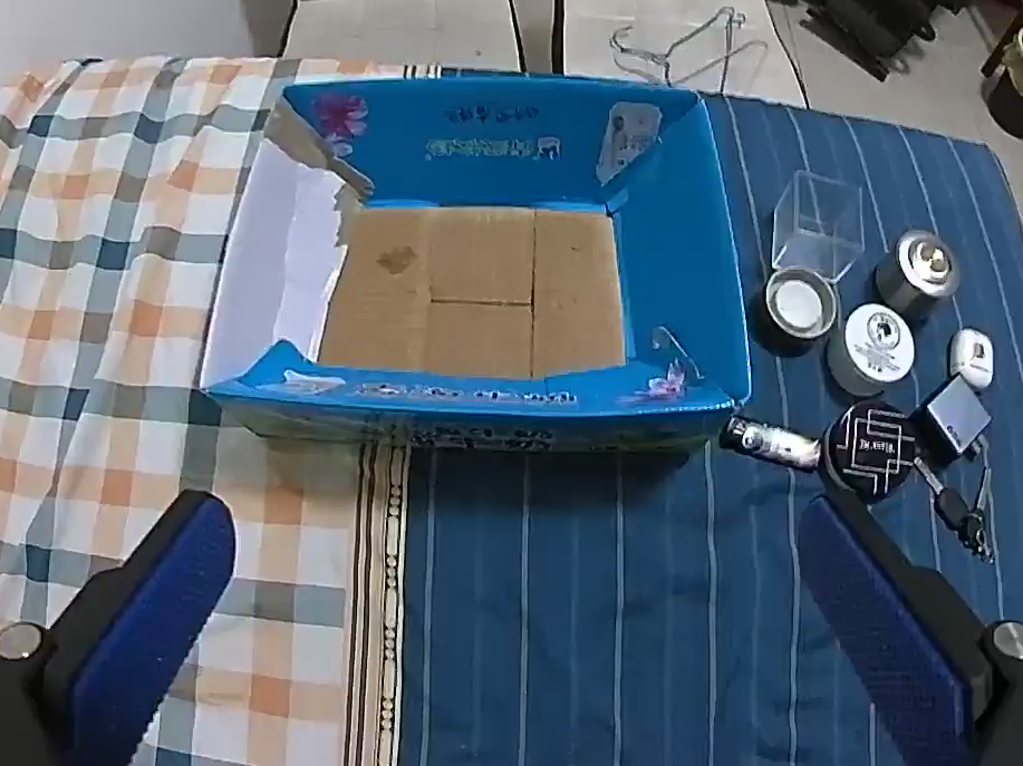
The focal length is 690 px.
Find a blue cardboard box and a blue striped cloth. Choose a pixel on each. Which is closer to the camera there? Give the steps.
Blue cardboard box: pixel (345, 147), depth ≈ 53.0 cm
Blue striped cloth: pixel (624, 670), depth ≈ 40.9 cm
Comparison: 40.9 < 53.0
Closer: blue striped cloth
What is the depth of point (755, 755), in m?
0.377
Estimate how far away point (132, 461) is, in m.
0.465
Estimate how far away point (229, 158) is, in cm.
59.2
